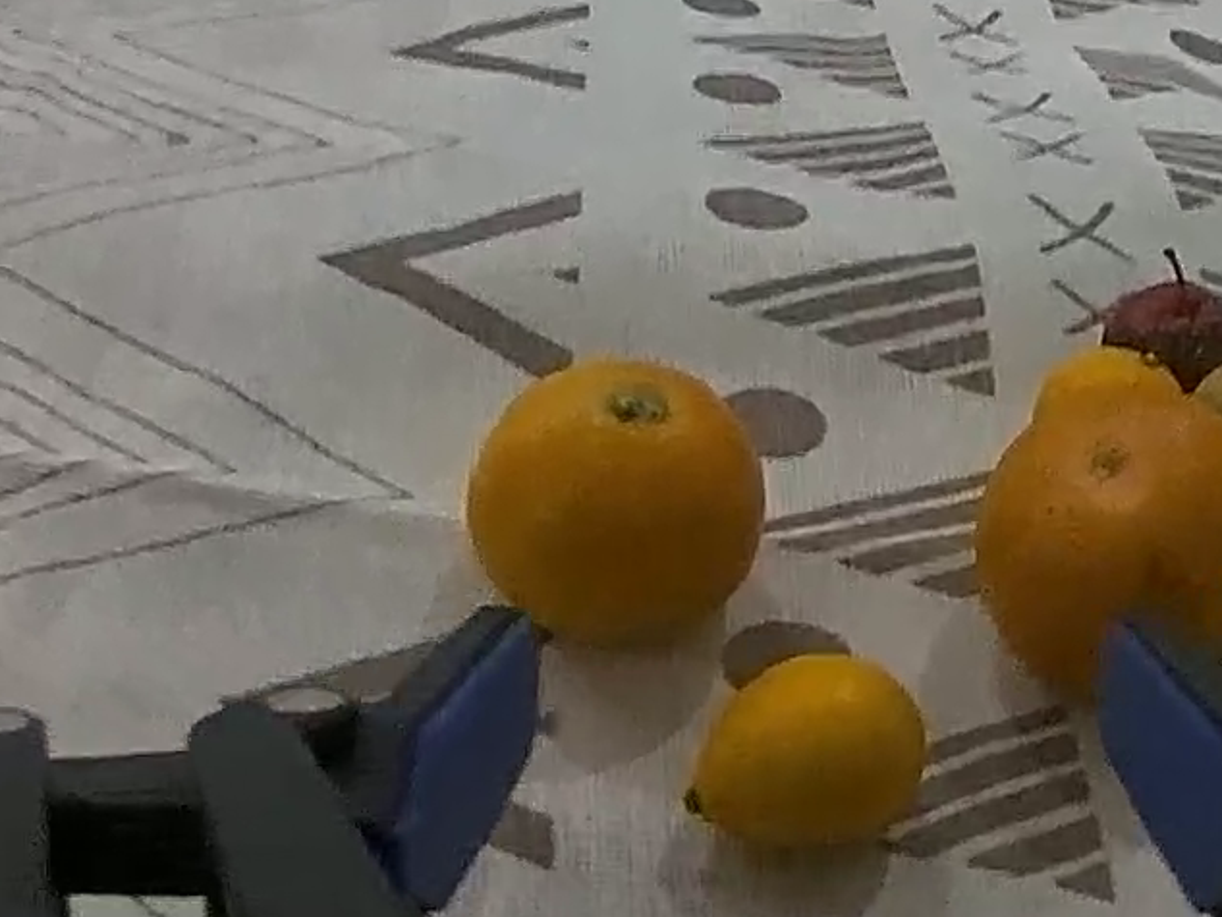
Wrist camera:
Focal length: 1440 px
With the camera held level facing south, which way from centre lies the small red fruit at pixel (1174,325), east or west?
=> west
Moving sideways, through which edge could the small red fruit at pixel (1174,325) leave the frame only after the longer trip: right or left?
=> left
